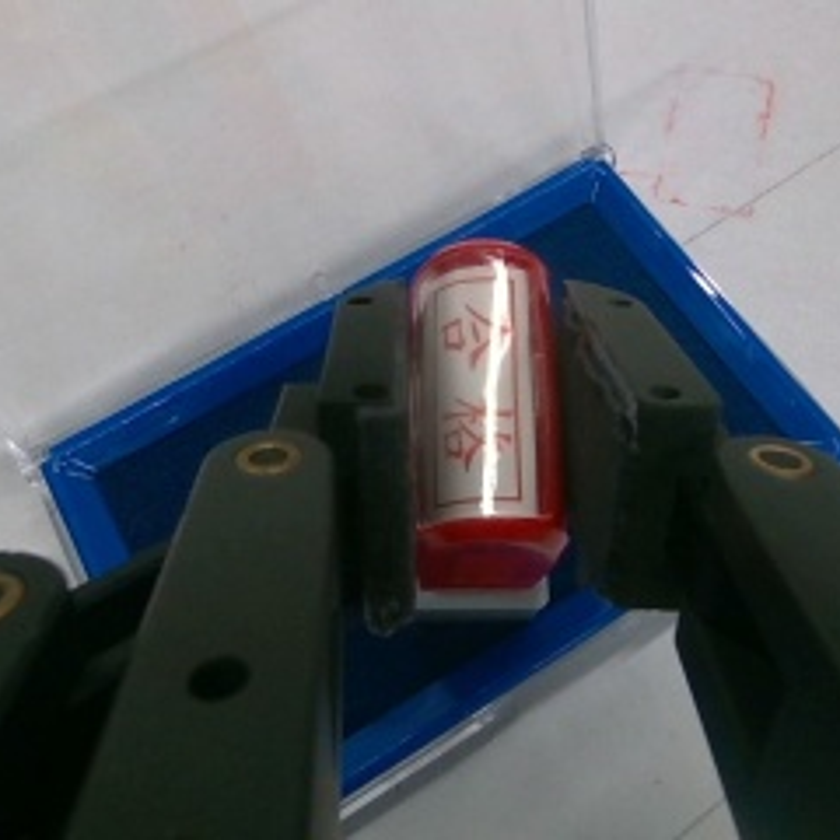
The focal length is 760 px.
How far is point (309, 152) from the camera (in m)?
0.189
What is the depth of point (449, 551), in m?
0.103
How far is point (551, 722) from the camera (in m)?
0.139
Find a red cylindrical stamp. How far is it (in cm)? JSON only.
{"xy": [484, 397], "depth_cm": 10.4}
